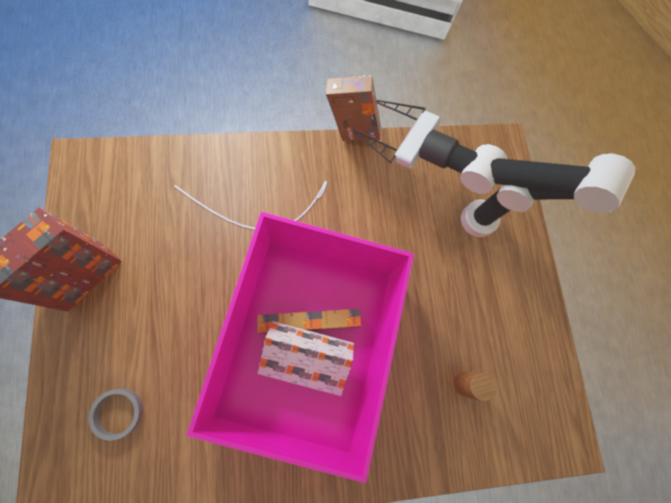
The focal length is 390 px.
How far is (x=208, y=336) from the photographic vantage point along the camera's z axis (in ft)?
2.751

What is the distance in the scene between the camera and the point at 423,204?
962 mm

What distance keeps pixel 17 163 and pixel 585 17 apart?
2.964 m

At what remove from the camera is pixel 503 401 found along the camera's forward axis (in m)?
0.858

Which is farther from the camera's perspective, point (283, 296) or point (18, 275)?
point (283, 296)

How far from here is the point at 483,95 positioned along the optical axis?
2.010 m

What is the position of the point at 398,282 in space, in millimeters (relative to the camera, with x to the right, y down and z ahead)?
(125, 60, 777)

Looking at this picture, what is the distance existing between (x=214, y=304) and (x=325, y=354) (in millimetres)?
279

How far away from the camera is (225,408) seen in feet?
2.632

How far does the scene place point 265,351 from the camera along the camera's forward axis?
2.491 ft

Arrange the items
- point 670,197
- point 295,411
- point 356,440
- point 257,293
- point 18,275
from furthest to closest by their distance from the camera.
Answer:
1. point 670,197
2. point 257,293
3. point 295,411
4. point 356,440
5. point 18,275

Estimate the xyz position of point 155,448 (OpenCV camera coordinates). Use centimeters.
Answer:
(-35.4, 38.7, 77.6)

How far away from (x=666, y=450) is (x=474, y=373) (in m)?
1.486

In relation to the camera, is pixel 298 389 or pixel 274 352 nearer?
pixel 274 352

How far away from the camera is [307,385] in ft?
2.558

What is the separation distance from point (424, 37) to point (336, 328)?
1.842m

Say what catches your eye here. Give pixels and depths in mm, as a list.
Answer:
- box (51, 262): 680 mm

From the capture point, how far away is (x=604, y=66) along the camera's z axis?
6.980ft
